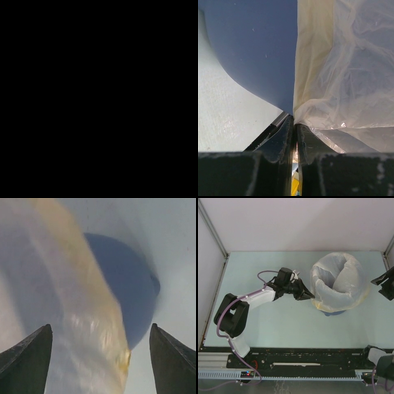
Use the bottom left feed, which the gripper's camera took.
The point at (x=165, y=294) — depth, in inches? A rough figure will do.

16 in

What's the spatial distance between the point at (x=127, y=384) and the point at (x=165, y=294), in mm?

196 mm

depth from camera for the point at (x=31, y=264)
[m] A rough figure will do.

0.20 m

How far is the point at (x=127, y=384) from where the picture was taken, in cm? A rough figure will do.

48 cm

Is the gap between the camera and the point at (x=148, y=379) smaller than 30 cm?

No

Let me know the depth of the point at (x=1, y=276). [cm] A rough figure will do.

19 cm

